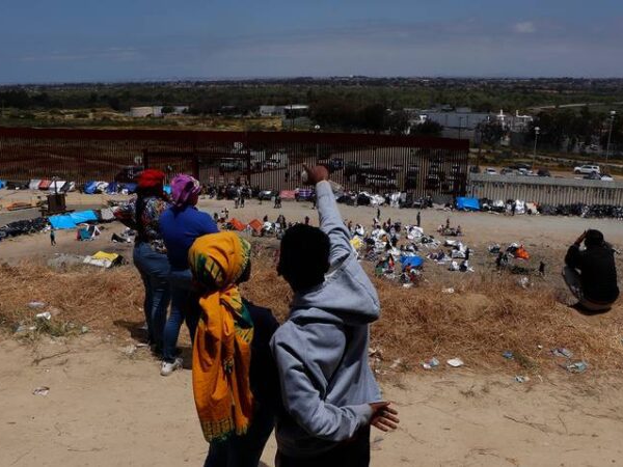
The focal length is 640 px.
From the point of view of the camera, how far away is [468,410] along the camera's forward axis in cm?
426

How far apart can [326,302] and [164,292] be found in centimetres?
312

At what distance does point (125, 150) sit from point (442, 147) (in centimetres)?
1216

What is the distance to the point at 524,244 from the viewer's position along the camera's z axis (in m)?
16.9

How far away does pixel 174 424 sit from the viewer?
396 cm

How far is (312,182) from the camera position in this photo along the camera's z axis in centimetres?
272

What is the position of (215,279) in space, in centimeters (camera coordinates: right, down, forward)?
(-35, 17, 234)

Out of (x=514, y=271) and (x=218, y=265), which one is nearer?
(x=218, y=265)

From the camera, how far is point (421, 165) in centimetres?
2319

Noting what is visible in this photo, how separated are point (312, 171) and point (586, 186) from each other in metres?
23.5

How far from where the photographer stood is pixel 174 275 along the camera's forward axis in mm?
4353

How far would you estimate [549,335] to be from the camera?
17.3 feet

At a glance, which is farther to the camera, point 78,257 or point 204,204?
point 204,204

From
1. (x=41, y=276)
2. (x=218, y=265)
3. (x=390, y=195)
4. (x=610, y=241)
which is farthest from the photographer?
(x=390, y=195)

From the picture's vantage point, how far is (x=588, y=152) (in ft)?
212

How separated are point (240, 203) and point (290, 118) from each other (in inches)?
2034

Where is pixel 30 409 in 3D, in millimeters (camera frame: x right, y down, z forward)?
(-1850, 1159, 4151)

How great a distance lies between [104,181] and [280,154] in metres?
6.97

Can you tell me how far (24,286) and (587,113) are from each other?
74933mm

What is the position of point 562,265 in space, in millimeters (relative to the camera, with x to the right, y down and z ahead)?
(5691, 719, 14666)

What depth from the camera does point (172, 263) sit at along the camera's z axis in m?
4.28

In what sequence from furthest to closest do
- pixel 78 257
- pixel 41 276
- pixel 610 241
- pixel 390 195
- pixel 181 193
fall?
1. pixel 390 195
2. pixel 610 241
3. pixel 78 257
4. pixel 41 276
5. pixel 181 193
